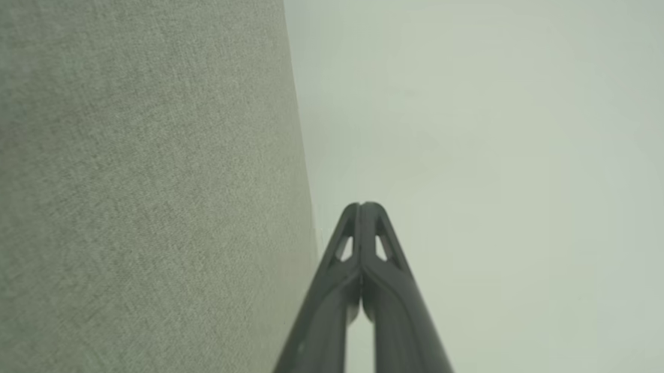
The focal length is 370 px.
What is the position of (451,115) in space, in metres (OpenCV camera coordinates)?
(0.185, -0.111, 0.567)

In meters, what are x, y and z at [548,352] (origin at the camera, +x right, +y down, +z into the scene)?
(0.444, 0.344, 0.739)

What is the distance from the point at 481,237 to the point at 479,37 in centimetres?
35.3

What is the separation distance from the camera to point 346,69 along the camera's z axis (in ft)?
1.843

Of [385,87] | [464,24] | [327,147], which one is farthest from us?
[327,147]

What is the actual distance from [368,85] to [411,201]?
223 millimetres

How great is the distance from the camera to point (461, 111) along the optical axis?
1.840 feet

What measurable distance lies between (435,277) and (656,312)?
0.428 metres

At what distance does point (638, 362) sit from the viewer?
72.3 cm

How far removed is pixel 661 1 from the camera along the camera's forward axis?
437 mm

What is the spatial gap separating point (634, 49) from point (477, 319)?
0.562 m

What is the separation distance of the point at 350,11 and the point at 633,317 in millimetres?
768

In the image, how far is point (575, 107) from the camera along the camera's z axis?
52.5cm

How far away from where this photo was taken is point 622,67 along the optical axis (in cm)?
48.5

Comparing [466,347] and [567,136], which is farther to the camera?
[466,347]

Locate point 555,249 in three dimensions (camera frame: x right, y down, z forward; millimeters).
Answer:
(403, 116, 647)

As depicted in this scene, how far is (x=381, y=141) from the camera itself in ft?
2.000

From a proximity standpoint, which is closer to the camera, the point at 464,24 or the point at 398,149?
the point at 464,24

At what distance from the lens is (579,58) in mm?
492

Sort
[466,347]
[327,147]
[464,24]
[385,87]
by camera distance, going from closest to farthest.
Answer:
[464,24], [385,87], [327,147], [466,347]

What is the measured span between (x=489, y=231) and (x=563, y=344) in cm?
31.2

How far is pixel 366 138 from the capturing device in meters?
0.612

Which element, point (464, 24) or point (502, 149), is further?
point (502, 149)
